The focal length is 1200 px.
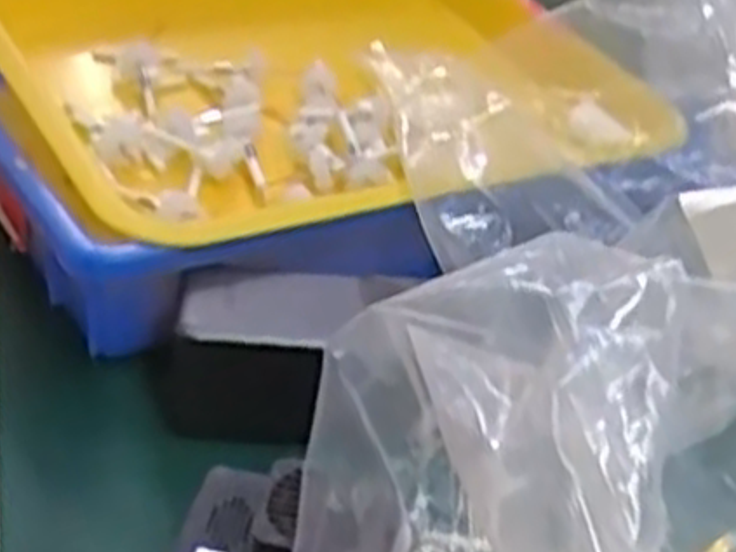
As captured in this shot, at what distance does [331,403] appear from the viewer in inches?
13.36

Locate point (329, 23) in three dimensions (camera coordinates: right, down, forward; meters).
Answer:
(-0.025, -0.163, 0.771)

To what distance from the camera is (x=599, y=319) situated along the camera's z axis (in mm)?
267

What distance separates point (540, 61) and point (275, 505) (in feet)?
1.022

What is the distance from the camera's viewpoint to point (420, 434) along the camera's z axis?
1.174 ft

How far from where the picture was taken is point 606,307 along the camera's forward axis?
10.70 inches

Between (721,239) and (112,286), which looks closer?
(721,239)

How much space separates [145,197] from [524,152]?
20.1 cm

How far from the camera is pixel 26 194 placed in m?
0.522

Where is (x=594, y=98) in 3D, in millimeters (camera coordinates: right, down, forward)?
(119, -93, 630)

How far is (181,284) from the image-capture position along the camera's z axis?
485 millimetres

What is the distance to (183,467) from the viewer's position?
1.542 ft

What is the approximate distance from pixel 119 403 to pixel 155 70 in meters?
0.191

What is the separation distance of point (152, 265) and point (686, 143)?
274 mm

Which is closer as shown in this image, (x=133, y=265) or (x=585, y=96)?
(x=133, y=265)

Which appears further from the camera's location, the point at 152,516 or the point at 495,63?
the point at 495,63

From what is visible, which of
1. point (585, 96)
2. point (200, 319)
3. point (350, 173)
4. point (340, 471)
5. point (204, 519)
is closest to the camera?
point (340, 471)

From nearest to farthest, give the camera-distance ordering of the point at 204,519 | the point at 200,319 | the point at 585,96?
the point at 204,519 < the point at 200,319 < the point at 585,96

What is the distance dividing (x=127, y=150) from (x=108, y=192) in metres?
0.024

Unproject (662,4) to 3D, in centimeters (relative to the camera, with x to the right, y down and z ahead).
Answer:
(14.2, -13.1, 57.9)

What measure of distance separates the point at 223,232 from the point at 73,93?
9.49 inches

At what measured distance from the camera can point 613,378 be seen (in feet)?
0.901

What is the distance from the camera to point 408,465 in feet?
1.184
